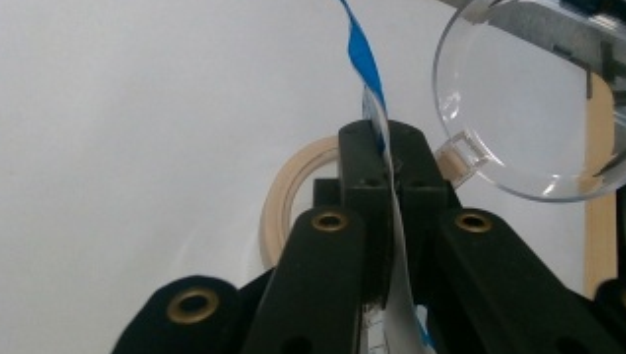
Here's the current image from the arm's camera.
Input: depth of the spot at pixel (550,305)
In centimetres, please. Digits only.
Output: 5.7
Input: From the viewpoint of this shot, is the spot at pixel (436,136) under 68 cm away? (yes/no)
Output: Yes.
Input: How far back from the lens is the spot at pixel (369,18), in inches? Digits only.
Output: 13.3
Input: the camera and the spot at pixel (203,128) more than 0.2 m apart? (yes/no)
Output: Yes.
